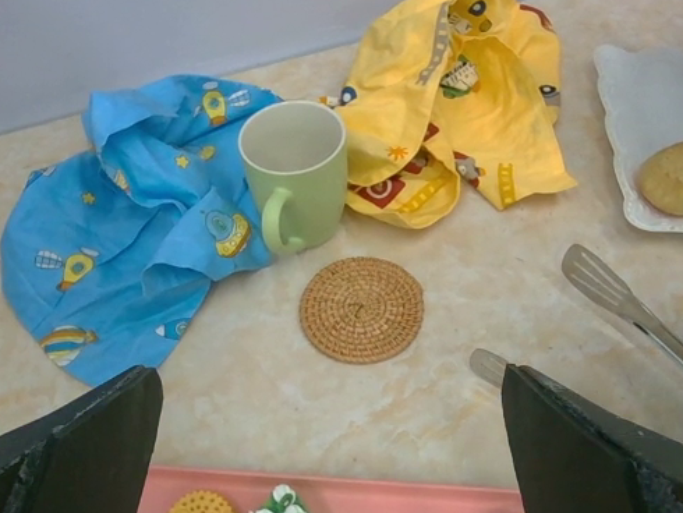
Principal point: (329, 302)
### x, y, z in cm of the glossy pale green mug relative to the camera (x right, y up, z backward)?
(-3.0, 13.2, -48.4)

